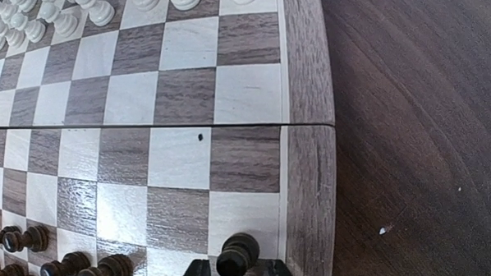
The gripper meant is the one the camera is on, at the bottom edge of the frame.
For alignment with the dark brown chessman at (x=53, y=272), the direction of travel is left.
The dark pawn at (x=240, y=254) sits 0.01m from the gripper's fingertips.
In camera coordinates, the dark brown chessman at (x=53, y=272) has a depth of 0.10m.
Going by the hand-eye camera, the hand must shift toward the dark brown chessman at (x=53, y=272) down.
